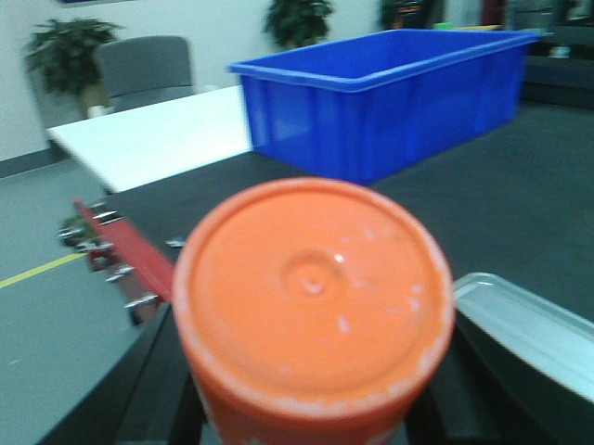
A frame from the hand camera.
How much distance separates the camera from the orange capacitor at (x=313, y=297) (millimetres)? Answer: Estimated at 83 mm.
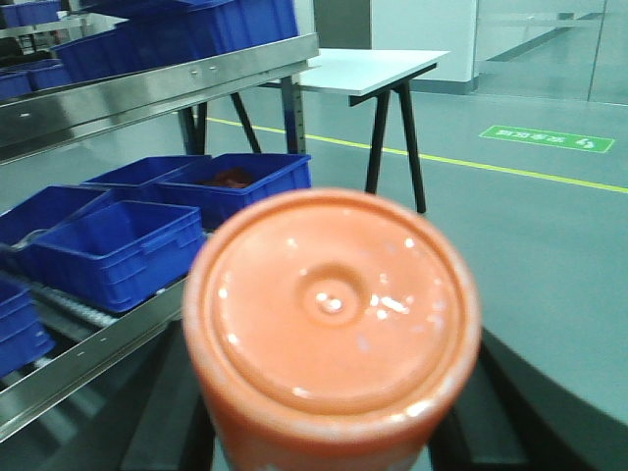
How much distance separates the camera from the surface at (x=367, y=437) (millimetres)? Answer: Estimated at 74 mm.
